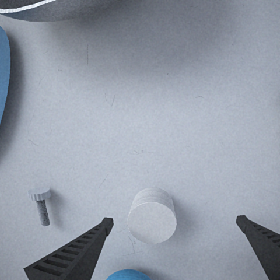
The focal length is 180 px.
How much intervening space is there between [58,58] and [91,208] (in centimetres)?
15.2

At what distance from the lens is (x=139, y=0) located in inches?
5.94

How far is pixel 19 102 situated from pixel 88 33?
0.103 m

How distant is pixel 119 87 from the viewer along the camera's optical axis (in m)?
0.158

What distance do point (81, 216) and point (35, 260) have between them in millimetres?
117

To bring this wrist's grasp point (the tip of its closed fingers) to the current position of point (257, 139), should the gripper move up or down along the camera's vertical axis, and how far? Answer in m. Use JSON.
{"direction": "up", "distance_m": 0.062}

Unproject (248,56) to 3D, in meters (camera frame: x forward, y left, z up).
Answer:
(0.144, -0.103, 0.082)

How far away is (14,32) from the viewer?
0.547 feet

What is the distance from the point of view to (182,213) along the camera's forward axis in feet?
0.525

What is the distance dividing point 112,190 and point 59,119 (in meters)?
0.083

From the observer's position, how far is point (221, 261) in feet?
0.524

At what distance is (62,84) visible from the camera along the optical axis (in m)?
0.163

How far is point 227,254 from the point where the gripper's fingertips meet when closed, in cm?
9.8

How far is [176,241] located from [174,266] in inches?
1.41

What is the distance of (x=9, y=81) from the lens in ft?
0.558

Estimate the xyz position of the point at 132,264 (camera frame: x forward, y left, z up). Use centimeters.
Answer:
(16.9, 1.1, -13.4)

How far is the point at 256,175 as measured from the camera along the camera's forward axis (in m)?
0.151

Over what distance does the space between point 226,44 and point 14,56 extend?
0.758ft

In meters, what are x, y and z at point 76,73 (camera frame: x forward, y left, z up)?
(0.161, 0.062, 0.063)

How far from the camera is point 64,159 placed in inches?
6.60
